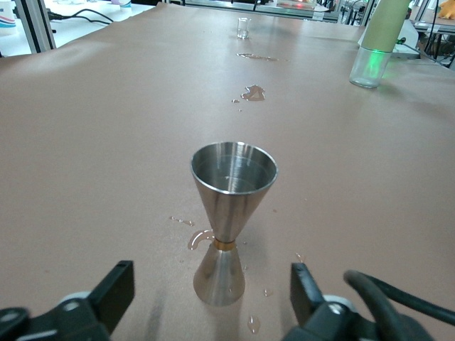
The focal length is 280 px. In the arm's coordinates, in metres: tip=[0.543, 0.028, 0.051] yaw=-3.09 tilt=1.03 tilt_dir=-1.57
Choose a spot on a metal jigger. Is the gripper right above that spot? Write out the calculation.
Metal jigger: at (234, 173)
Spot straight below the gripper: (210, 321)
Offset right in the image ≈ 0.011 m
Offset up in the image ≈ 0.044 m
Image right, in the arm's axes = (cos(yaw), sin(yaw)) = (cos(-3.09), sin(-3.09)) = (-0.999, -0.052)
Image up, in the arm's axes = (-sin(yaw), cos(yaw)) = (0.052, -0.999)
Move = offset right · image right + offset up · image up = 0.011 · (-0.999, -0.052) + 0.044 · (0.052, -0.999) = (-0.009, -0.045) m
New position = tip + move = (0.543, 0.028) + (-0.009, -0.045) = (0.534, -0.017) m
Distance to move = √((-0.009)² + (-0.045)²) = 0.046 m
Lined up (within 0.02 m)? 0.046 ≥ 0.02, so no
